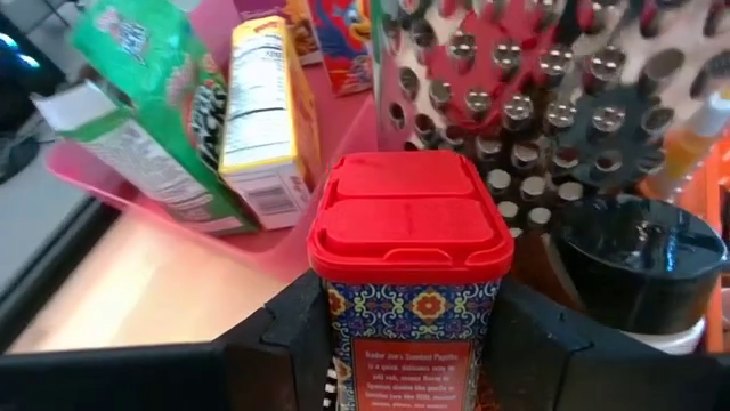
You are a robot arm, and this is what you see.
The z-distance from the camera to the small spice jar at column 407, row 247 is 0.075 metres.
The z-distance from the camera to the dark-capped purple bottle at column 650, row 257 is 0.099 metres.
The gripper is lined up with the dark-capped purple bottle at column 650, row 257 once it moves 0.067 metres right and 0.009 metres up.
